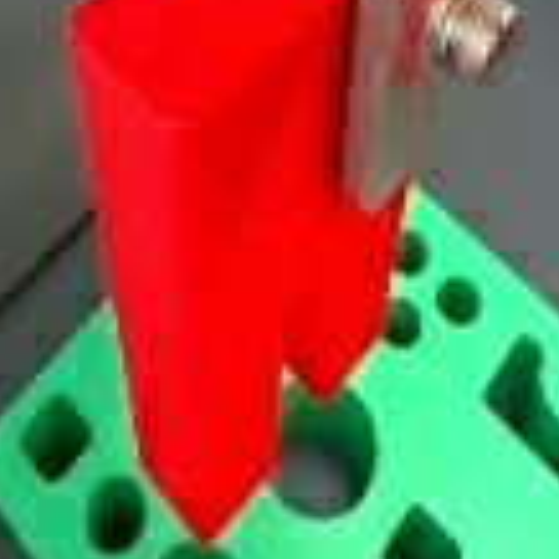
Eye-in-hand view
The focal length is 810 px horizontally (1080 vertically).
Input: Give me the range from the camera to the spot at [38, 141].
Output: 0.426 meters
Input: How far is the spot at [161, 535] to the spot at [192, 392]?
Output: 0.207 meters
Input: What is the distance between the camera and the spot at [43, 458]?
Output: 0.381 meters
